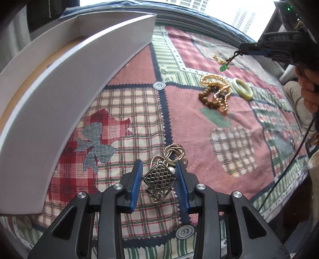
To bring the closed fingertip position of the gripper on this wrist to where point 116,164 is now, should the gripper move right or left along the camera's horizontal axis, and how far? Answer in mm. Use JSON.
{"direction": "left", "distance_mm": 51}

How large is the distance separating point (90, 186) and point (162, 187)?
8.9cm

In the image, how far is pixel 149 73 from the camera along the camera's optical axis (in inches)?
9.11

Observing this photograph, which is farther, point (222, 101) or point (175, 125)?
point (222, 101)

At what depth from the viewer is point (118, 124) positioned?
0.555 feet

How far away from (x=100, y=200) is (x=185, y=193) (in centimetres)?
5.7

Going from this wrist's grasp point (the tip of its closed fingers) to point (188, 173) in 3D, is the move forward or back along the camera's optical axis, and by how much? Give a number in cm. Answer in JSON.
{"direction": "back", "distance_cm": 3.8}

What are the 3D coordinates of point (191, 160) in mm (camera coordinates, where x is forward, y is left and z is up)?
(163, -46, -40)

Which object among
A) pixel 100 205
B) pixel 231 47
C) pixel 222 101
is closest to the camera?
pixel 100 205

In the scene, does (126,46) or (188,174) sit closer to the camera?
(188,174)

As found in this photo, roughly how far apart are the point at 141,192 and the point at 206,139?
0.12 m

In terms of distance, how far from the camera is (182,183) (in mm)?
84

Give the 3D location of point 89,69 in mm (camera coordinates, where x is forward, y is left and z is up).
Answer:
(131, 93, 85)

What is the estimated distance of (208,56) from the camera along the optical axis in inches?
13.26

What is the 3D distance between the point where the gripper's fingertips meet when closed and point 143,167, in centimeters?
2.6

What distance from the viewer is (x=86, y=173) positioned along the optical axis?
130 mm

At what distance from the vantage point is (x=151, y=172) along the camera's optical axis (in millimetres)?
117

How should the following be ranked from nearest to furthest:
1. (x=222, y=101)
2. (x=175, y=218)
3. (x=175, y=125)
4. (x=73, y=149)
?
(x=175, y=218)
(x=73, y=149)
(x=175, y=125)
(x=222, y=101)

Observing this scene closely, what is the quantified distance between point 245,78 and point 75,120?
1.573ft

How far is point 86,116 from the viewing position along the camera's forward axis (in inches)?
6.50

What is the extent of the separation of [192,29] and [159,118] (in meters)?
0.56

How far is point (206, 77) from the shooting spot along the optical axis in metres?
0.26

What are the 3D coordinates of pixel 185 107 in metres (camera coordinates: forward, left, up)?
(0.204, -0.046, 0.042)

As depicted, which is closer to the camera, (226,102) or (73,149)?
(73,149)

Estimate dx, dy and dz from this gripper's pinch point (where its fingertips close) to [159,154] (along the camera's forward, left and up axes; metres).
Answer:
(0.028, -0.002, 0.006)

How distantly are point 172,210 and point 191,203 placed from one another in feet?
0.24

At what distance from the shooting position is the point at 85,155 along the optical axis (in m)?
0.14
